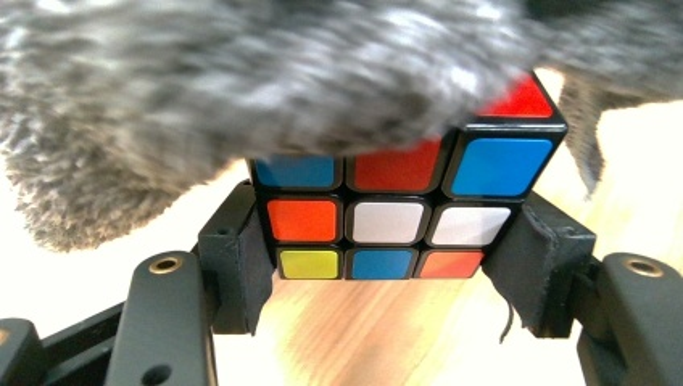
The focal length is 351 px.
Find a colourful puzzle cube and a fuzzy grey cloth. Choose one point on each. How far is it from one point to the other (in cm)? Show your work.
Colourful puzzle cube: at (387, 213), depth ≈ 8.4 cm
Fuzzy grey cloth: at (242, 89), depth ≈ 4.9 cm
Gap in the image plane ≈ 3.2 cm
Depth gap = 8.4 - 4.9 = 3.5 cm
Total distance = √(gap in the image plane² + depth gap²) = √(3.2² + 3.5²) = 4.7 cm
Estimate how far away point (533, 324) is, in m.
0.080
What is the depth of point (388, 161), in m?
0.073
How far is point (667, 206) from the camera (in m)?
0.182
